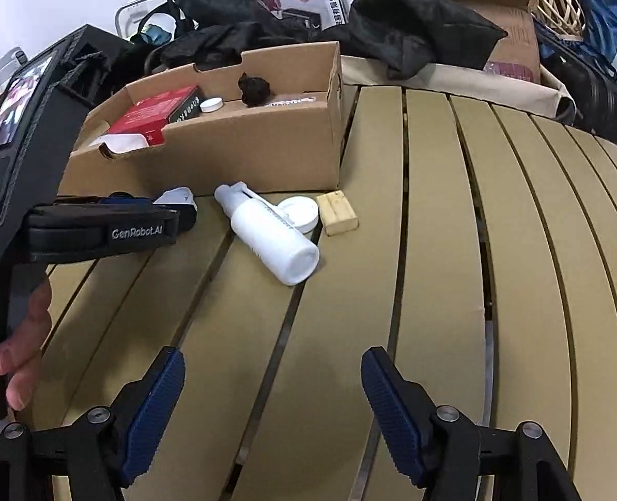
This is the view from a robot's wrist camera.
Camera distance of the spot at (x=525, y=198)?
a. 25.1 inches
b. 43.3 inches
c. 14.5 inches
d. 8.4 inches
d
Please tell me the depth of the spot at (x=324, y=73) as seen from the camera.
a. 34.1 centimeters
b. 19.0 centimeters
a
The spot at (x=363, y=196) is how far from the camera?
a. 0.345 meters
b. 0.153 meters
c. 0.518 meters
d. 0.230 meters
d
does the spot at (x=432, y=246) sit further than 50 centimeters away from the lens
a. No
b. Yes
a
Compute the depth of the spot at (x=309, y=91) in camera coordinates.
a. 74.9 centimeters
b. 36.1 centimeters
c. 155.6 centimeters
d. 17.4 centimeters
b
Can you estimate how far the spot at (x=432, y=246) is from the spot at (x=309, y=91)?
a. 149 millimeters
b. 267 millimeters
b
